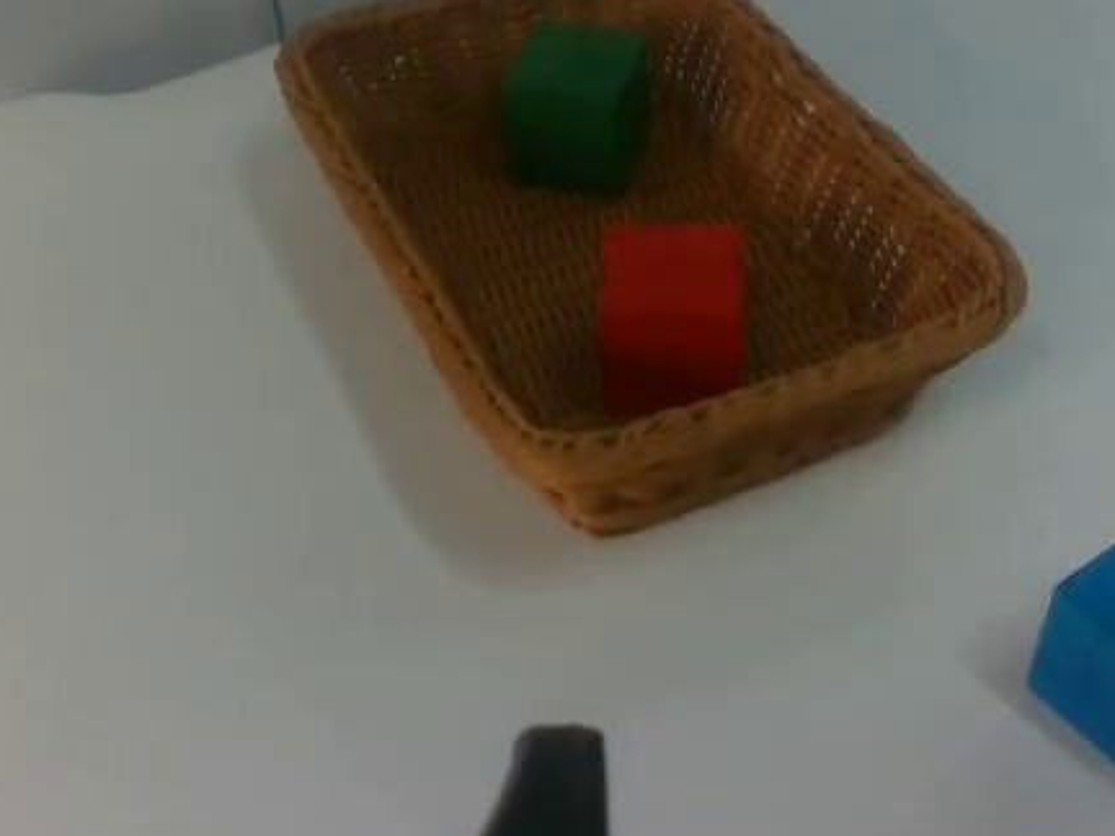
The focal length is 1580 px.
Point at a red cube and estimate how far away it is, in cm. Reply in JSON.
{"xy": [672, 279], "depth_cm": 53.7}
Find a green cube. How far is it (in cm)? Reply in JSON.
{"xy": [576, 83], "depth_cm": 62.7}
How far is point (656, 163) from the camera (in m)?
0.674
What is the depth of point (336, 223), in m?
0.672
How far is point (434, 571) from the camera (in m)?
0.533
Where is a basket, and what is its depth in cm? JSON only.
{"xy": [878, 279], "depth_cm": 58.8}
